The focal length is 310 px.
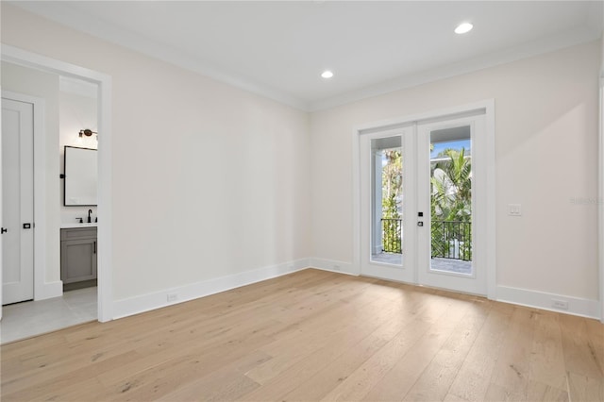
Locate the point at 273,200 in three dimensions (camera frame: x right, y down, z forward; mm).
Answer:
(-470, -8, 5082)

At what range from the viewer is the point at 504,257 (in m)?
3.74

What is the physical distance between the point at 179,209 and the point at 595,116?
4664mm

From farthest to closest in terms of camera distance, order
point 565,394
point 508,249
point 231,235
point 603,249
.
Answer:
point 231,235 > point 508,249 > point 603,249 > point 565,394

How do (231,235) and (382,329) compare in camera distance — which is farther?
(231,235)

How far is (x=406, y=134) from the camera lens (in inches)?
182

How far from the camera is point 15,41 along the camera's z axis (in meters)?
2.69

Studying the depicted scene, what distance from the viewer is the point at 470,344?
2.61 meters

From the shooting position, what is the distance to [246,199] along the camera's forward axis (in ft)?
15.2

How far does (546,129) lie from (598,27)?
1.02 m

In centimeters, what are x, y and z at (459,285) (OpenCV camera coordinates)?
(207, 111, 411)

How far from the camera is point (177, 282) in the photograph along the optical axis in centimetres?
379

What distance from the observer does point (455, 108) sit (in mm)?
4102

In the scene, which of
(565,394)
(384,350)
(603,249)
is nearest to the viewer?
(565,394)

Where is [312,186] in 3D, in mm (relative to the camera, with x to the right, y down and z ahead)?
(201, -271, 5758)

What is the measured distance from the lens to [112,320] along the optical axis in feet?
10.4

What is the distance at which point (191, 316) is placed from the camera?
3.31 metres

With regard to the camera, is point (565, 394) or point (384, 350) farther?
point (384, 350)

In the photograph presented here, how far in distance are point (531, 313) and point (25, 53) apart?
551cm

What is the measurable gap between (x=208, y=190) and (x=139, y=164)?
3.00ft

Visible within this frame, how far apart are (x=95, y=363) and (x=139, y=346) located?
33cm

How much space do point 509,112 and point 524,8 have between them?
1.16 metres
